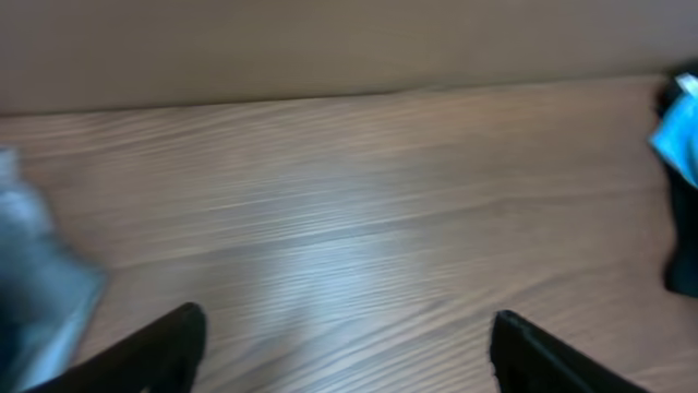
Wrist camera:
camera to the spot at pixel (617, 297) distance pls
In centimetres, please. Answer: 42.9 centimetres
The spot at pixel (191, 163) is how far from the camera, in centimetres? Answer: 37.2 centimetres
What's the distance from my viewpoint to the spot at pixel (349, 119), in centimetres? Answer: 42.7 centimetres
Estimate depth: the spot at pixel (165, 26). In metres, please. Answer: 0.282 metres
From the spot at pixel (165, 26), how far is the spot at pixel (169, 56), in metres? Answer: 0.036 metres
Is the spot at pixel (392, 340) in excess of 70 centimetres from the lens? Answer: no
